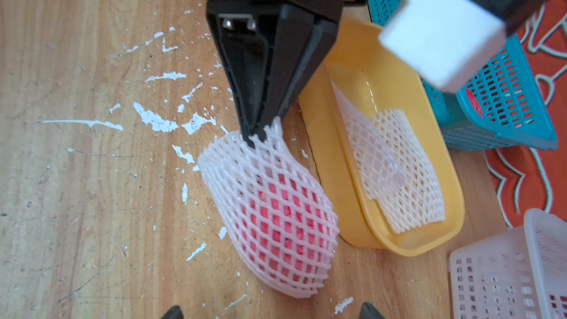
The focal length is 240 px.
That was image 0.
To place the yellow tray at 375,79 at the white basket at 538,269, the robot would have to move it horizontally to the right in the image.
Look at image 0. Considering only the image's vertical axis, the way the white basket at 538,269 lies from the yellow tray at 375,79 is down.
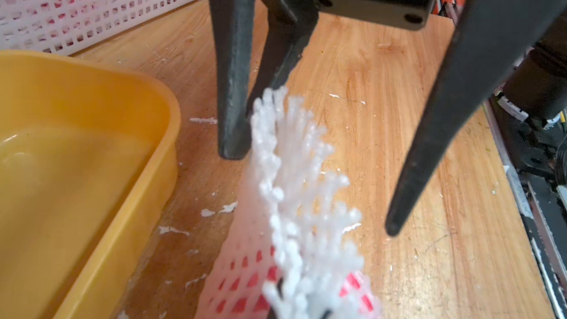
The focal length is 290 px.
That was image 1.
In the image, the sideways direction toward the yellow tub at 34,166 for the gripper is left.
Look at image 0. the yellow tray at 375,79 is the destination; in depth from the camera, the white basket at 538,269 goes farther
